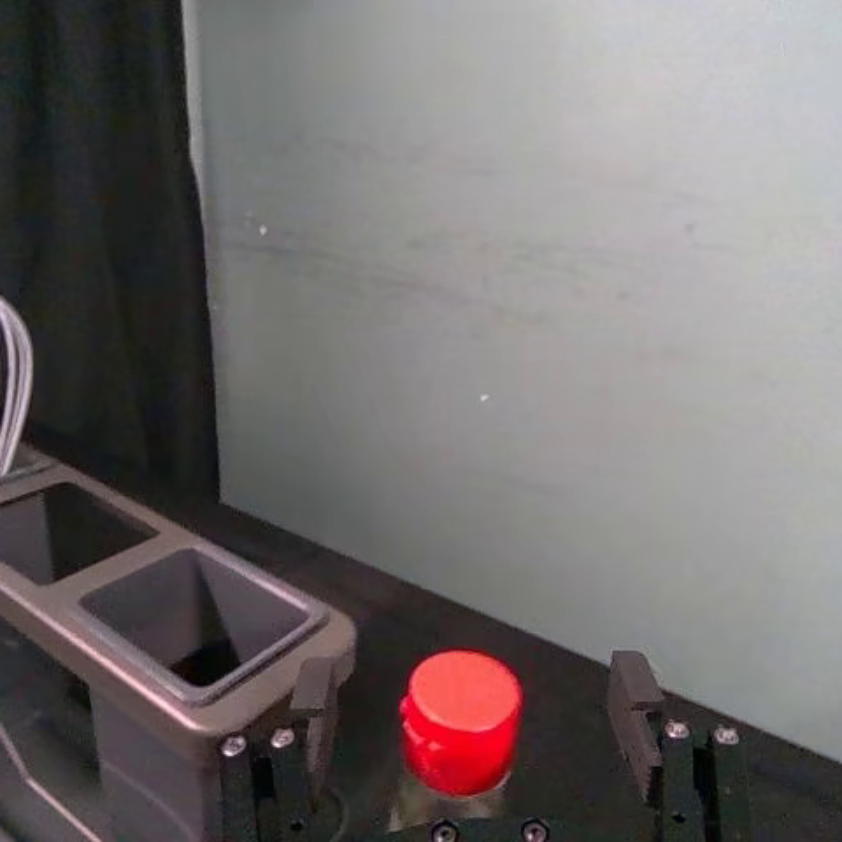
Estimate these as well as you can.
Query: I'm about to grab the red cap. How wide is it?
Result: 2.9cm
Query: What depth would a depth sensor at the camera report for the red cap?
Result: 17.3cm
